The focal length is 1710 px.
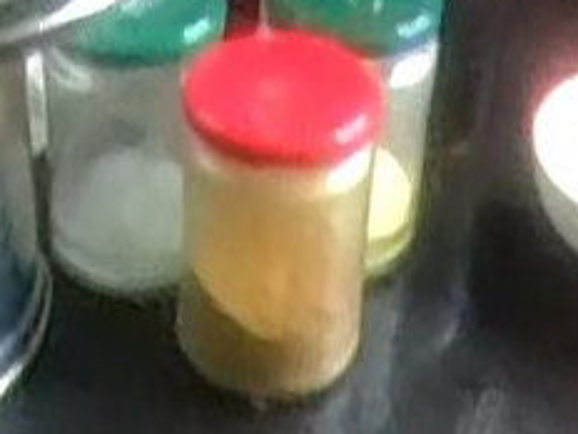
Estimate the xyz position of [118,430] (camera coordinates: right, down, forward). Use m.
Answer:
(-0.060, 0.075, 0.603)

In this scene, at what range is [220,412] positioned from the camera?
2.003ft

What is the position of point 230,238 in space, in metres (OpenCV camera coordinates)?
(-0.021, 0.007, 0.597)

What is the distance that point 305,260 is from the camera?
594 millimetres

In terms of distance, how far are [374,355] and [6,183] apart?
0.154 m

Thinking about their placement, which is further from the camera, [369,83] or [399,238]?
[399,238]

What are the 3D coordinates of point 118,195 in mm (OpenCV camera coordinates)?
(-65, -8, 648)

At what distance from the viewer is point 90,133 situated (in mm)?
630

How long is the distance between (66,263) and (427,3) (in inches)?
6.71

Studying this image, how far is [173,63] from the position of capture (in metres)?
0.596

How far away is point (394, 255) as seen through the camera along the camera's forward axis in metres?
0.659

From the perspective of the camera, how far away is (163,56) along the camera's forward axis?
59.6cm

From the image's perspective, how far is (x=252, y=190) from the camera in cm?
56.8

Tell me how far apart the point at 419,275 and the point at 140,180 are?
0.115 meters

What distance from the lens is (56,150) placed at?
64.0 cm

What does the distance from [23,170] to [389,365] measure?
156 millimetres

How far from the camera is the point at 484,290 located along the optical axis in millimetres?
664

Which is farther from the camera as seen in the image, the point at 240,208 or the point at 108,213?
the point at 108,213

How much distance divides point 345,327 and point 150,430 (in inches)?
3.16

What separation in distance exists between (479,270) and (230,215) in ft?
0.394
